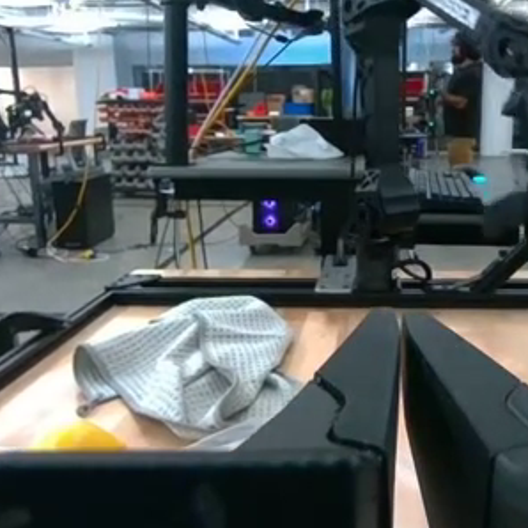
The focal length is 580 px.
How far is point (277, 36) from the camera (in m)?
1.40
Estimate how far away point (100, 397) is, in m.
0.55
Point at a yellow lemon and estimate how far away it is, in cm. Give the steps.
Position in the image: (80, 436)
Edge pixels: (43, 435), (114, 435)
Size in the image = 114 - 43 = 71 px
Physical size ~ 5.1 cm
Distance from the camera = focal length * physical size / size in the image = 580 * 5.1 / 71 = 41.7 cm
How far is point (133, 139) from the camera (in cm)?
479.3
